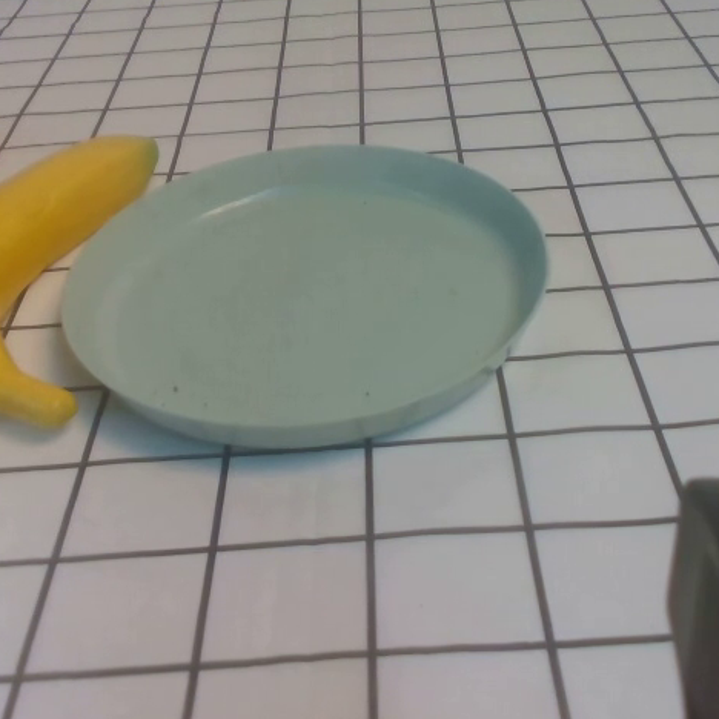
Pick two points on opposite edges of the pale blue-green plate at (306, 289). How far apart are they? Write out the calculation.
Real span ≈ 18.1 cm
Edges: (63, 322), (546, 273)
Span in the image = √((546 - 63)² + (322 - 273)²) = 485 px
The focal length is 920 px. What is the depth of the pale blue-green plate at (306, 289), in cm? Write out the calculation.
Depth = focal length · real span / span in the image = 920 · 18.1 / 485 = 34.3 cm
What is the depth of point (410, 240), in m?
0.40
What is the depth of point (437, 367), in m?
0.34
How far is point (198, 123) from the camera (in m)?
0.49
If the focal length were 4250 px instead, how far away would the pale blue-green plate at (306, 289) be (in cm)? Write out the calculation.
Depth = focal length · real span / span in the image = 4250 · 18.1 / 485 = 158.6 cm
